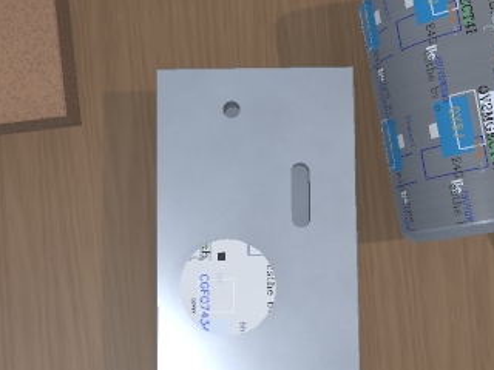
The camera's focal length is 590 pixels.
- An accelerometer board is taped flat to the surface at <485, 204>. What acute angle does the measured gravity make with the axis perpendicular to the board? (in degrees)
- 21 deg
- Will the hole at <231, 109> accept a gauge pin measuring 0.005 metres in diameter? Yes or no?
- Yes
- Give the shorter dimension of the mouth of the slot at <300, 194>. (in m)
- 0.008 metres
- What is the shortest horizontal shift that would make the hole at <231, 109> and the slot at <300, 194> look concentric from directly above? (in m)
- 0.047 metres
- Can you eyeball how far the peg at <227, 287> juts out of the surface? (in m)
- 0.007 metres
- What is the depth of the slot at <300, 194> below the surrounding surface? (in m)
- 0.009 metres
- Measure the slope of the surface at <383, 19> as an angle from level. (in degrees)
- 63 deg
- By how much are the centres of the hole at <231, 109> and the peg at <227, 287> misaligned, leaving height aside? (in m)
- 0.074 metres
